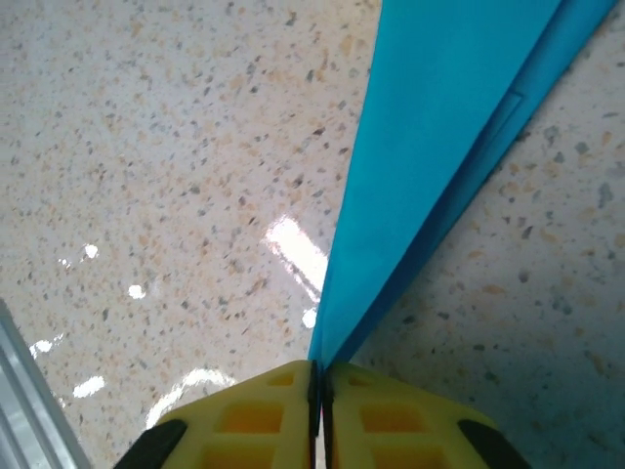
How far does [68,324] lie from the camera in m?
0.17

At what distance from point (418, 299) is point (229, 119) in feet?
0.25

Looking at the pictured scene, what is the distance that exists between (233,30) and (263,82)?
0.068ft

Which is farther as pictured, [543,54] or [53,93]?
[53,93]

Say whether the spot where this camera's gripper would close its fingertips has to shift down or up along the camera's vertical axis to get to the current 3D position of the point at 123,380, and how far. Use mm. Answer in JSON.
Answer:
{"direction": "down", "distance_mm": 23}

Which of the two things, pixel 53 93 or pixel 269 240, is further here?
pixel 53 93

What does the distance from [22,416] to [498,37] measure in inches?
10.33

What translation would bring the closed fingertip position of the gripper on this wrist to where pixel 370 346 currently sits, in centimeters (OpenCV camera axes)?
(1.3, -0.7, 0.5)

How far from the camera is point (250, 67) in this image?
0.368 feet

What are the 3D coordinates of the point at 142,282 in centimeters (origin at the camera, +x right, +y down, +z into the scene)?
(-6.5, 1.7, 14.3)

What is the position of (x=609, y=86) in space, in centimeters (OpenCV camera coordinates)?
(5.5, -2.8, 7.0)

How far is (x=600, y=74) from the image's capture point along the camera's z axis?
0.07 metres

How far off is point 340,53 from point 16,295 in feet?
0.67

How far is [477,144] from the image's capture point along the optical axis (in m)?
0.08

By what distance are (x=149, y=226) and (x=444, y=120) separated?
4.21 inches

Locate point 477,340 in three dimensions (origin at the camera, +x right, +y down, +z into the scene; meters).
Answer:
(0.036, 0.023, 0.085)

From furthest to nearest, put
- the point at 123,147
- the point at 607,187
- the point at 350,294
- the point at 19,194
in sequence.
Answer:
the point at 19,194
the point at 123,147
the point at 350,294
the point at 607,187

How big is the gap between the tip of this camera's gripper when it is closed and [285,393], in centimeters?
2.3

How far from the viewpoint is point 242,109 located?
0.12 m

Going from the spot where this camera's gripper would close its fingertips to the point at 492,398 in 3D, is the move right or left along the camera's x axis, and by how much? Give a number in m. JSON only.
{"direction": "right", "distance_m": 0.038}

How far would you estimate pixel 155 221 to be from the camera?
137mm

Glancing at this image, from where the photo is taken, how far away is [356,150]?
0.09m

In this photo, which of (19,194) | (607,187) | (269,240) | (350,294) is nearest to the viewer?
(607,187)

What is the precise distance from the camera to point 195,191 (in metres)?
0.13

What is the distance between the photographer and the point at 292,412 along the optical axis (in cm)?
6.5

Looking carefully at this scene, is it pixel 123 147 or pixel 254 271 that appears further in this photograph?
pixel 123 147

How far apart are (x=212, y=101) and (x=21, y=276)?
0.15m
